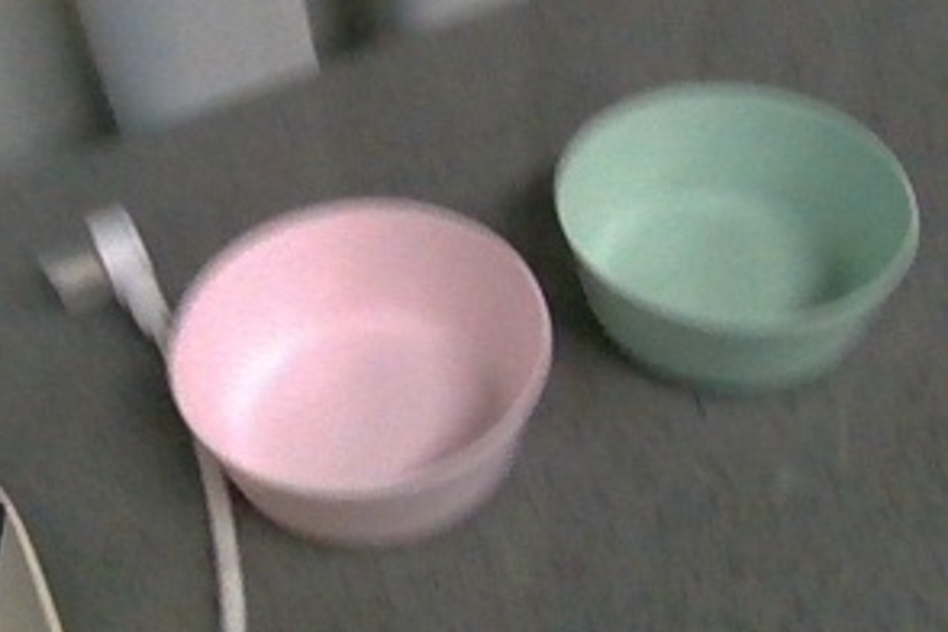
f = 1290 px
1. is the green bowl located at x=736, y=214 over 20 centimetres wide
nope
